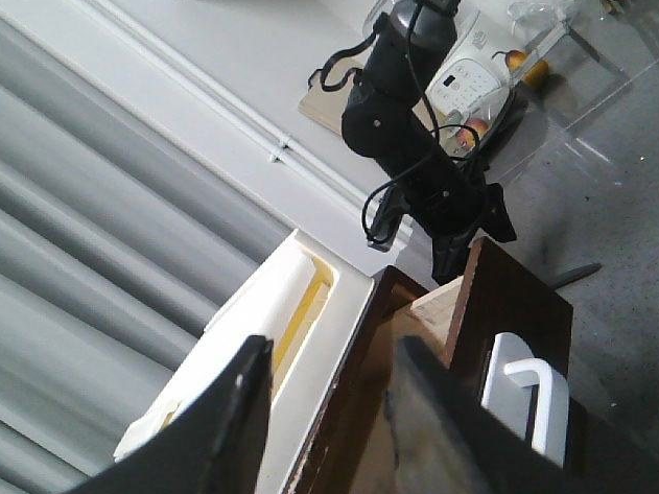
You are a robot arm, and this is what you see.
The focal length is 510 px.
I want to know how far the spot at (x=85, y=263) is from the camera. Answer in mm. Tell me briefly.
841 millimeters from the camera.
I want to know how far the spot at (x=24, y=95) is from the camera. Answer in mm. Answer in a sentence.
The depth is 903 millimeters.
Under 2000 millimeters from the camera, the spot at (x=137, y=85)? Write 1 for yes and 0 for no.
1
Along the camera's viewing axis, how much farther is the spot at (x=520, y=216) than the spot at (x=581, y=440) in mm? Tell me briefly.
Estimated 319 millimeters.
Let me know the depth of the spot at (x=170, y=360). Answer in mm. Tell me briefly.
Maybe 835 millimeters.
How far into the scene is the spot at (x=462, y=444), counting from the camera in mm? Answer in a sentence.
The depth is 79 millimeters.
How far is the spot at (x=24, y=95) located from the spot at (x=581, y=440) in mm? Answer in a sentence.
I'd say 974 millimeters.
